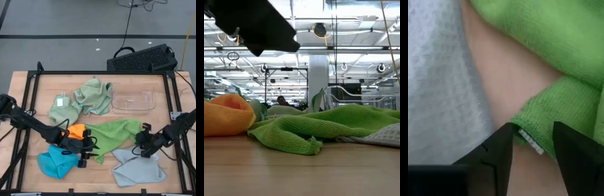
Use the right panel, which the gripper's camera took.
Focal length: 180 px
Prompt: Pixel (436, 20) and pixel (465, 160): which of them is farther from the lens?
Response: Probably pixel (436, 20).

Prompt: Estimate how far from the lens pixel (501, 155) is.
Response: Approximately 68 millimetres.

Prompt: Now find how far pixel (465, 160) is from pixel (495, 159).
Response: That's roughly 10 millimetres.

